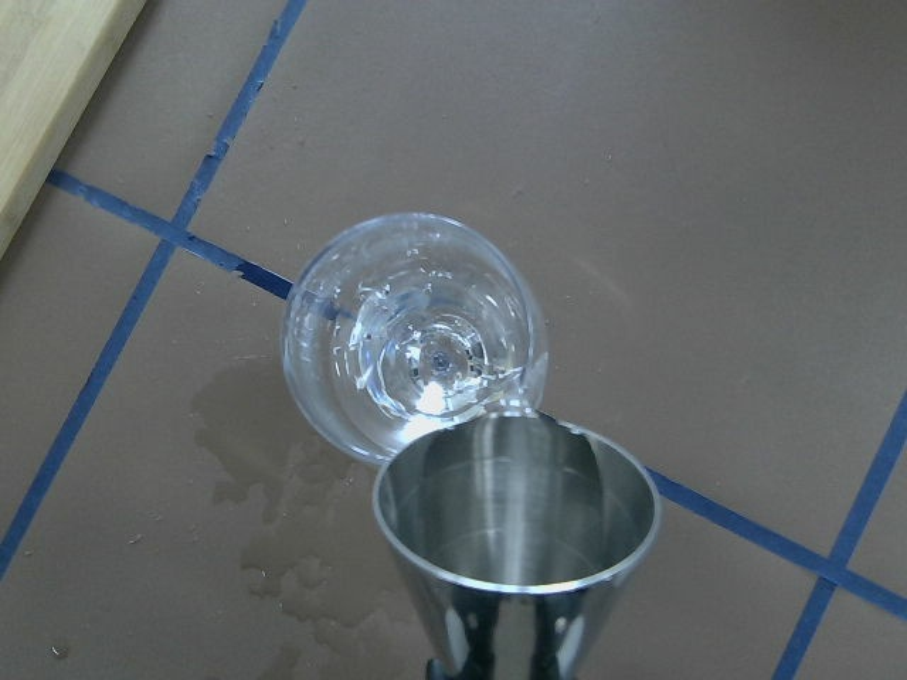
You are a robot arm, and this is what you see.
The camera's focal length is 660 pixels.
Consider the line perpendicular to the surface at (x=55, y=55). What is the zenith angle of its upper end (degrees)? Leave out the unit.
1
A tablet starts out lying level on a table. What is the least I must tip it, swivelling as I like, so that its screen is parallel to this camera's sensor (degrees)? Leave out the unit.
6
